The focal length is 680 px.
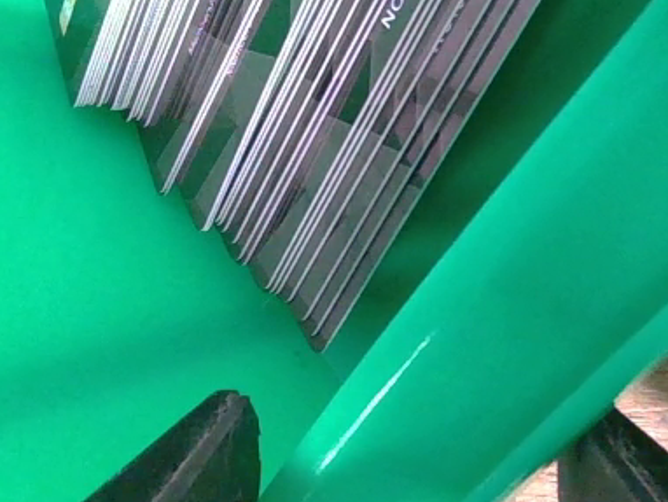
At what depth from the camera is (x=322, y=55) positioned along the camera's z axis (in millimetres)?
118

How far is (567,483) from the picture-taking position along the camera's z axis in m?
0.09

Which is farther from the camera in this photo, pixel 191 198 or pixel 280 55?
pixel 191 198

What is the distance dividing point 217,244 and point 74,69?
2.27 inches

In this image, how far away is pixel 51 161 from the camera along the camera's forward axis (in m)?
0.15

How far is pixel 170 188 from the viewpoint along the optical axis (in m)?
0.15

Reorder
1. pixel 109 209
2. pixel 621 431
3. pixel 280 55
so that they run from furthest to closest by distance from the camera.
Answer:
pixel 109 209
pixel 280 55
pixel 621 431

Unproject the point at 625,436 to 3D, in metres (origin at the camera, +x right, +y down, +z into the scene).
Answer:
(0.033, 0.021, 0.076)

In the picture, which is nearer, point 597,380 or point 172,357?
point 597,380

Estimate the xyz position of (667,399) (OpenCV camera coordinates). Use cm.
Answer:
(5.1, 2.3, 10.2)

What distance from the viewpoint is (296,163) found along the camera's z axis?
0.416 ft

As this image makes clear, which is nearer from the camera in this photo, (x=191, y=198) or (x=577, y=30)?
(x=577, y=30)

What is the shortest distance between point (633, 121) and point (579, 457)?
0.04 meters

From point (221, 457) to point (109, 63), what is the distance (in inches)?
4.13

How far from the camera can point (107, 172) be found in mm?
151

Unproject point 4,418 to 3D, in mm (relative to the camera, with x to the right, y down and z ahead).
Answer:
(-47, 24, 105)

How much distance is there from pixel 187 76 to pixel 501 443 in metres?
0.10

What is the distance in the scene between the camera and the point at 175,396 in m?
0.12

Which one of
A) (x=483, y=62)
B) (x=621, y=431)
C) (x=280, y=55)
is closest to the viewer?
(x=621, y=431)

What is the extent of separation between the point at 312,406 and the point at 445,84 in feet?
0.20

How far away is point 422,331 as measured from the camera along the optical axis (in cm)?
8.0

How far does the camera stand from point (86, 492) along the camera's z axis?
0.10 metres

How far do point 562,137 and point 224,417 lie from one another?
0.05m
